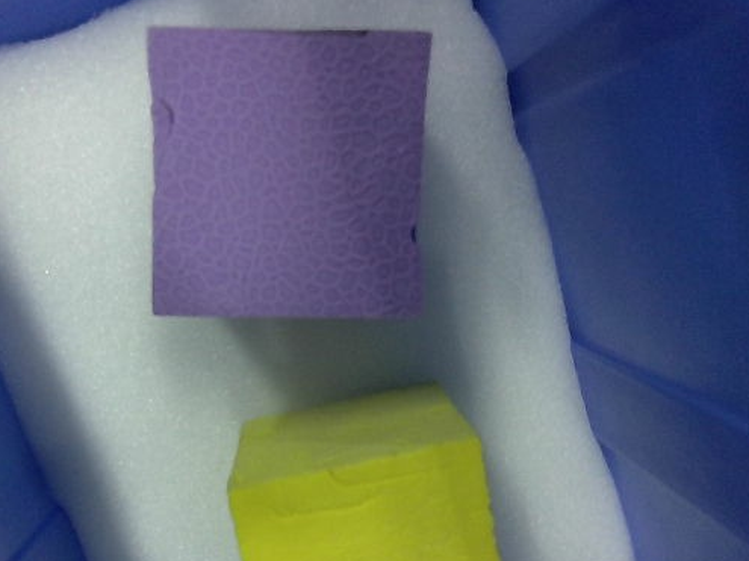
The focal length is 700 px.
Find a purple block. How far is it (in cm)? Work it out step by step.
Location: (289, 174)
Opposite edges: (286, 316), (289, 30)
Size in pixels = √((289 − 286)² + (316 − 30)²) = 286 px
Physical size ≈ 5.9 cm
Depth = focal length × physical size / size in pixels = 700 × 5.9 / 286 = 14.4 cm
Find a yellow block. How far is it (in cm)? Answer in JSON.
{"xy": [371, 557], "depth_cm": 16.5}
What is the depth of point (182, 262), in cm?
15.1
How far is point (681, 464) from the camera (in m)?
0.17
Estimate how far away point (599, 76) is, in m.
0.15
